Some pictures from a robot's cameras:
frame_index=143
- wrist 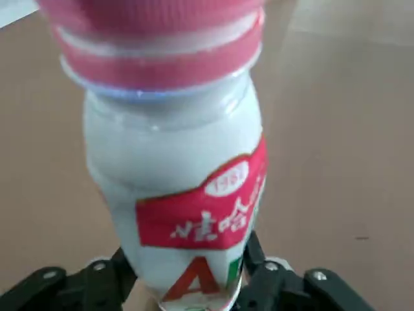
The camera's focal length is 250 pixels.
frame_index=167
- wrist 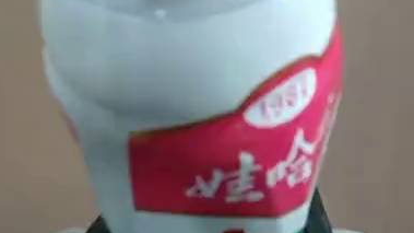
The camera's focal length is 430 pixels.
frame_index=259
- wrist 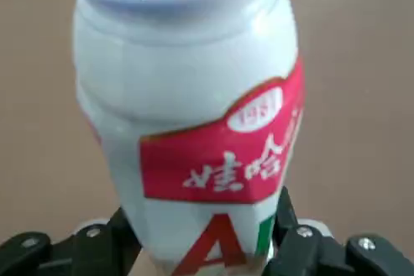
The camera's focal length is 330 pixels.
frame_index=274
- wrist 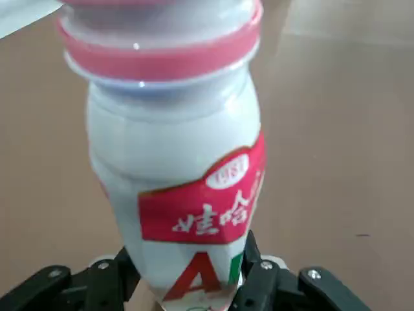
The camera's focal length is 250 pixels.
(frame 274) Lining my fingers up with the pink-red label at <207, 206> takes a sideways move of 9 millimetres right.
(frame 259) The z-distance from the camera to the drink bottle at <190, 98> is 57 millimetres.
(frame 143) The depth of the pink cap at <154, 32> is 45 millimetres.
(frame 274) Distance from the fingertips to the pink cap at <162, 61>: 130 millimetres.
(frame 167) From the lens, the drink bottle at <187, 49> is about 54 millimetres away.
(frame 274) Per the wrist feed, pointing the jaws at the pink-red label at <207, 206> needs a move up.
